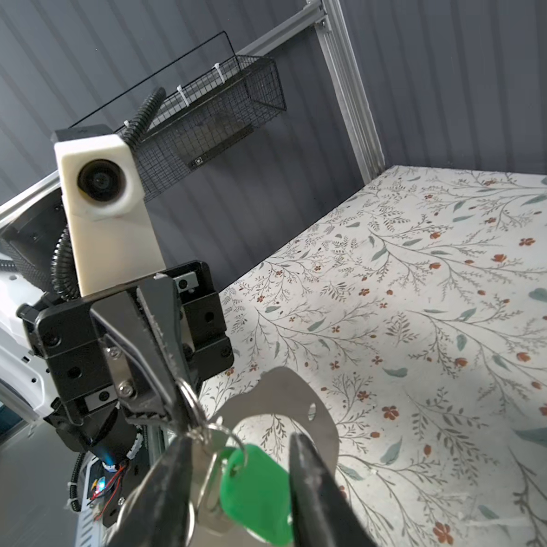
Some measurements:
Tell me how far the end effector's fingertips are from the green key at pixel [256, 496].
0.020 metres from the fingertips.
